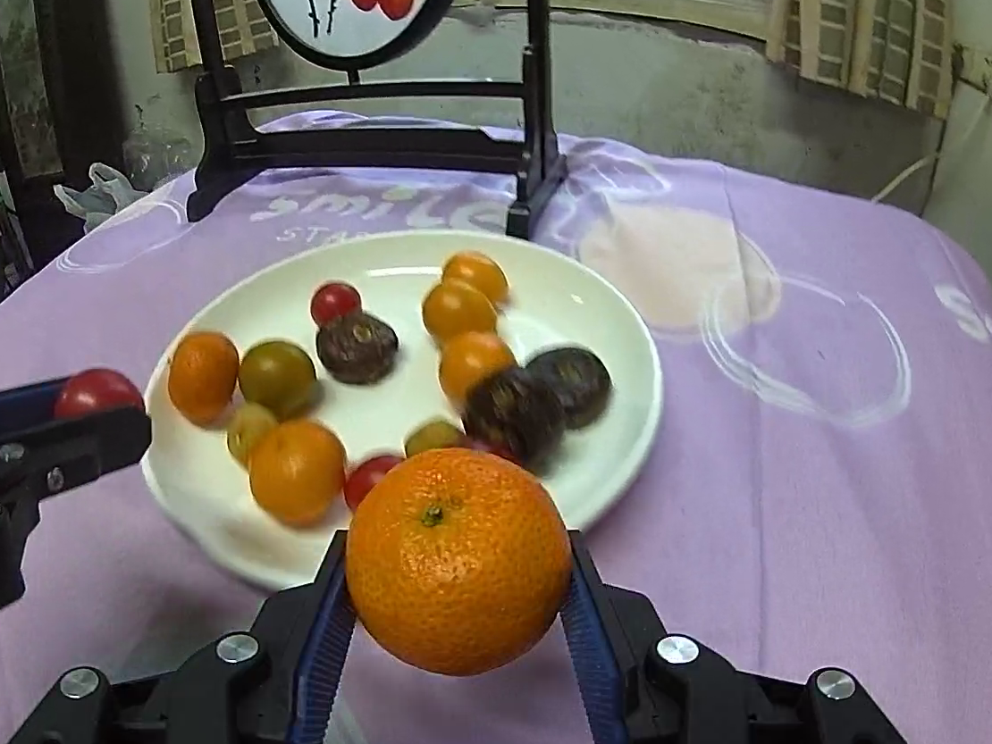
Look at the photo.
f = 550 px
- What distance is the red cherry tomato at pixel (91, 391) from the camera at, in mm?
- It's about 134 millimetres away.
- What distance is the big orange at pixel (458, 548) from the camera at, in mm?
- It's about 92 millimetres away.
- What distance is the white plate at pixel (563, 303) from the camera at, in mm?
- It's about 309 millimetres away.
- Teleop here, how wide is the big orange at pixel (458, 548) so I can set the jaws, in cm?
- roughly 4.3 centimetres
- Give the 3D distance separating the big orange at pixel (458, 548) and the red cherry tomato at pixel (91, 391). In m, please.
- About 0.118 metres, straight-line.
